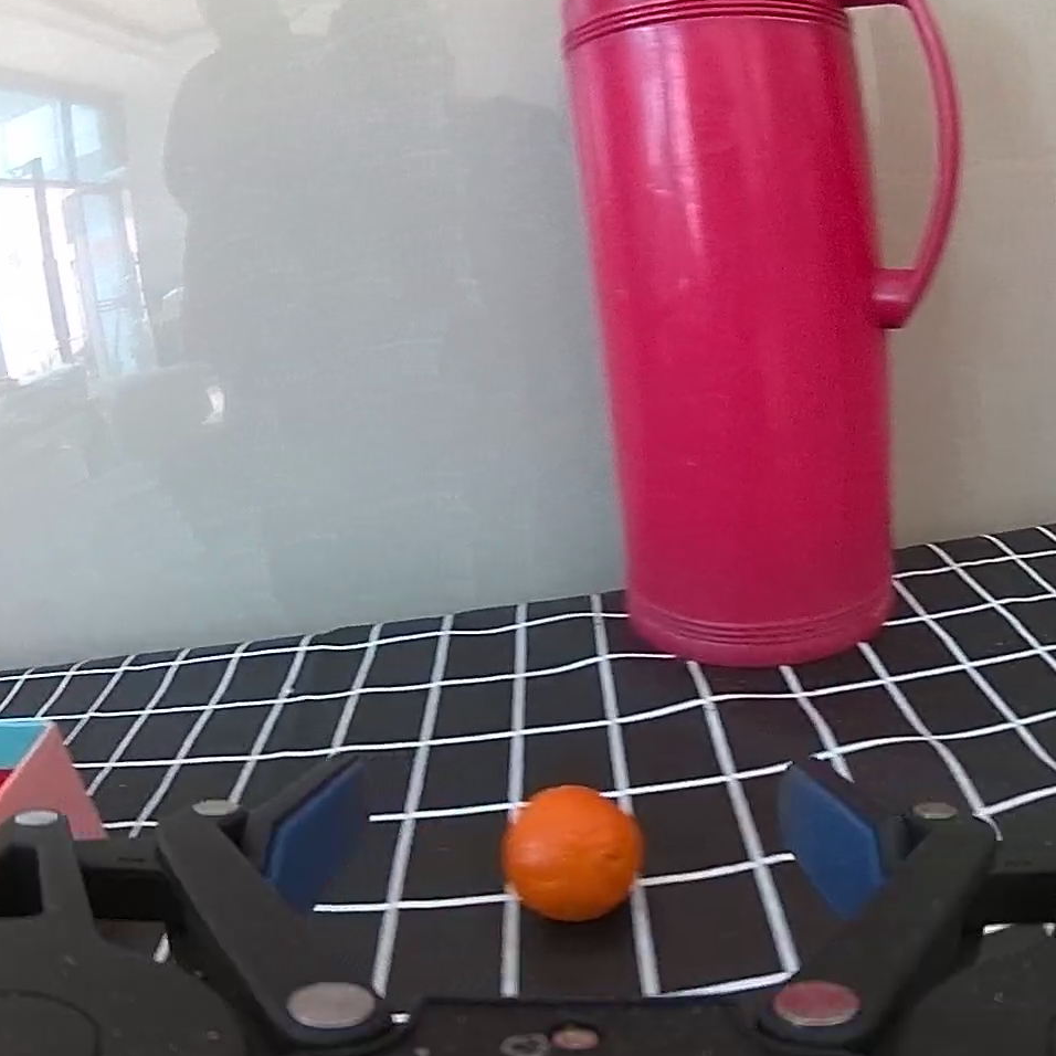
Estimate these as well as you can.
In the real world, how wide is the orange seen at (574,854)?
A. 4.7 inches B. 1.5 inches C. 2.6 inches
B

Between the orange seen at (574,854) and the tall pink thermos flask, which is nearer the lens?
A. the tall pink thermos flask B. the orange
B

